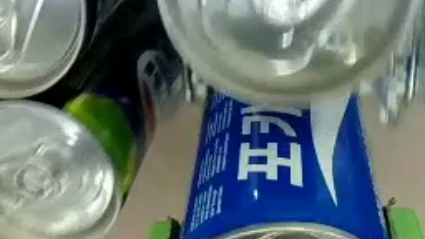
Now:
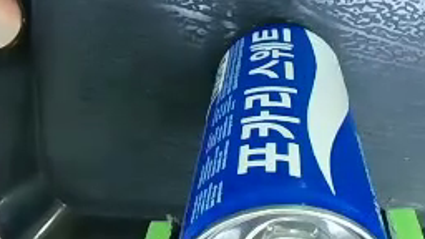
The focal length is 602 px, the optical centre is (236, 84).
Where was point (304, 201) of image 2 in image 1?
moved
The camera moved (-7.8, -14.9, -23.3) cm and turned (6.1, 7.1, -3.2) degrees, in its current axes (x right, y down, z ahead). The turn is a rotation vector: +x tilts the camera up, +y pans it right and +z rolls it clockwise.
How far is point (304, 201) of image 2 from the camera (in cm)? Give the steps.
In image 1: it moved, so can't triangulate
Depth by eye ≈ 12.1 cm
